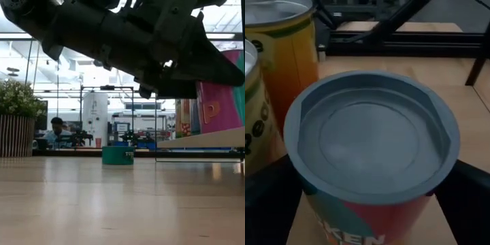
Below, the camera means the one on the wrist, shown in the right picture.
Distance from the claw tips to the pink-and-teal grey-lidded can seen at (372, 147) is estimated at 1.1 inches.
